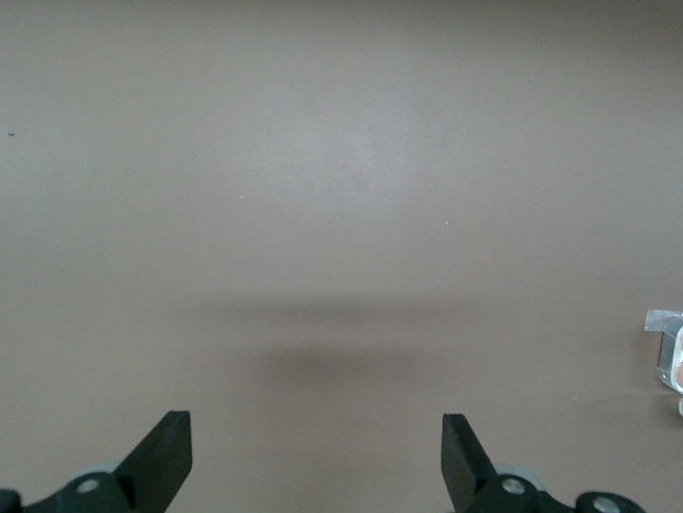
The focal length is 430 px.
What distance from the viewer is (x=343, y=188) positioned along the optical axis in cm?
56.6

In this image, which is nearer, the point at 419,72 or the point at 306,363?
the point at 419,72

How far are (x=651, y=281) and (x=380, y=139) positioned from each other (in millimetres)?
418

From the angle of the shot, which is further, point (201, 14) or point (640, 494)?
point (640, 494)

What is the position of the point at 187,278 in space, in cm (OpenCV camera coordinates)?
(-20.8, 3.0, 57.9)

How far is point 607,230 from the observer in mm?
569

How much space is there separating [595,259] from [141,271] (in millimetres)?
616

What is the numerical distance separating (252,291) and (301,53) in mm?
317

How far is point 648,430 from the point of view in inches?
23.50

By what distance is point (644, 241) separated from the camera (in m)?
0.57

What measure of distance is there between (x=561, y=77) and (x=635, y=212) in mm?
205

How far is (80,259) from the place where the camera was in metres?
0.58

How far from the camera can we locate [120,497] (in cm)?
10.1

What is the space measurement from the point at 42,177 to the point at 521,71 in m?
0.64

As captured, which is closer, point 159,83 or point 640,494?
point 159,83

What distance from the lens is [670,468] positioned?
602 mm

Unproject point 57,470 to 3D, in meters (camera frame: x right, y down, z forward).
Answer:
(-0.407, 0.307, 0.607)

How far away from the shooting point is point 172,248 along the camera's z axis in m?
0.57

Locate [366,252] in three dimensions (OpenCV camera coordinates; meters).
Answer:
(0.033, -0.006, 0.574)

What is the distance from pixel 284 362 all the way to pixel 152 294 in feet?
0.67

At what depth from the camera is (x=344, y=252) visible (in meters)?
0.57
